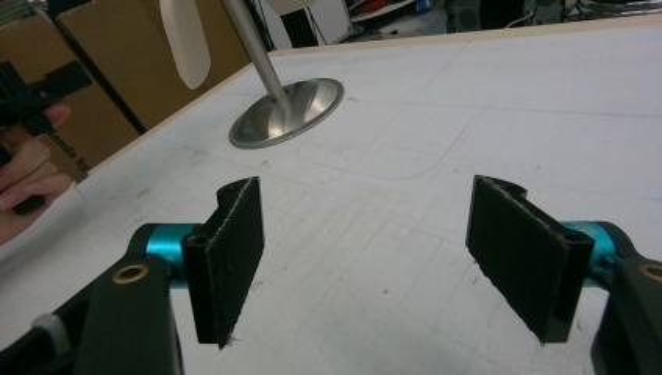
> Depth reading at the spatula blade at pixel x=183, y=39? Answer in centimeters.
Looking through the camera, the spatula blade at pixel x=183, y=39 is about 31.8 centimetres away.
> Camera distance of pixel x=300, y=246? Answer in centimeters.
From the look of it, pixel x=300, y=246 is 22.6 centimetres from the camera.
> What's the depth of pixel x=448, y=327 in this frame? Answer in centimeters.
The distance from the camera to pixel x=448, y=327 is 15.2 centimetres.
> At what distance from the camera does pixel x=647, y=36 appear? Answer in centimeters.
The image puts pixel x=647, y=36 at a depth of 26.3 centimetres.
